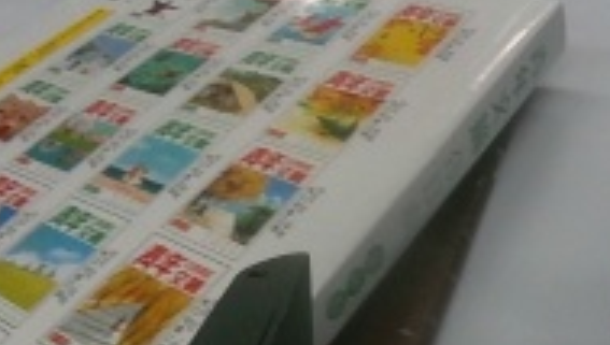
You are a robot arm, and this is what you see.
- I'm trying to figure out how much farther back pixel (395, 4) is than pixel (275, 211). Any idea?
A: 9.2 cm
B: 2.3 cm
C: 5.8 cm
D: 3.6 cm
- C
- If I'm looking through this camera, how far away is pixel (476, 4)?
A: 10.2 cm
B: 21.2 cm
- B
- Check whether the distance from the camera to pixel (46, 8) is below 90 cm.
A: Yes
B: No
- A
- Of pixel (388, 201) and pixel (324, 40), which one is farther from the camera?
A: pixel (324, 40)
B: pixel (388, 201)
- A
